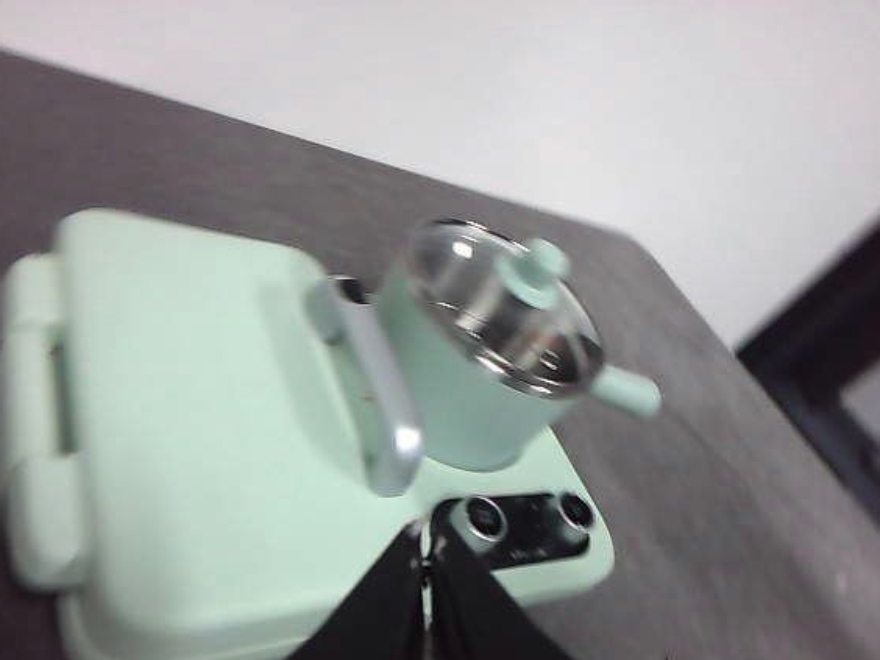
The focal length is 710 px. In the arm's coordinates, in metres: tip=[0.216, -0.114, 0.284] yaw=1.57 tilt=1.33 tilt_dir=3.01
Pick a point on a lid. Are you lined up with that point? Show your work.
Lid: pixel (496, 292)
Where the gripper would land if lowered straight down: below the image
Error right in the image ≈ 0.101 m
Error up in the image ≈ 0.318 m
Image right, in the arm's axes = (cos(yaw), sin(yaw)) = (cos(1.57), sin(1.57)) = (0.001, 1.000)
Image up, in the arm's axes = (-sin(yaw), cos(yaw)) = (-1.000, 0.001)
Move = error right × image right + error up × image up = 0.101 × (0.001, 1.000) + 0.318 × (-1.000, 0.001) = (-0.318, 0.101) m
New position = tip + move = (0.216, -0.114) + (-0.318, 0.101) = (-0.102, -0.013) m
Length of the move = √((-0.318)² + 0.101²) = 0.334 m
Lined up (within 0.02 m)? 0.334 ≥ 0.02, so no
